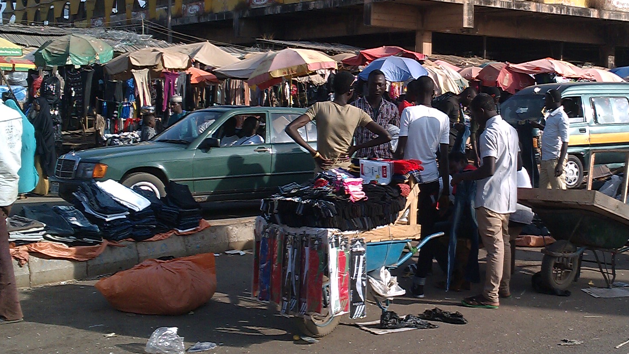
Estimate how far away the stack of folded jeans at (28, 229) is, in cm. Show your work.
Opposite edges: (6, 226), (45, 226)
Real size ≈ 37.4 cm
Apparent size = 45 - 6 = 39 px
Focal length ≈ 690 px
Distance from the camera = focal length · real size / apparent size = 690 · 37.4 / 39 = 661.7 cm
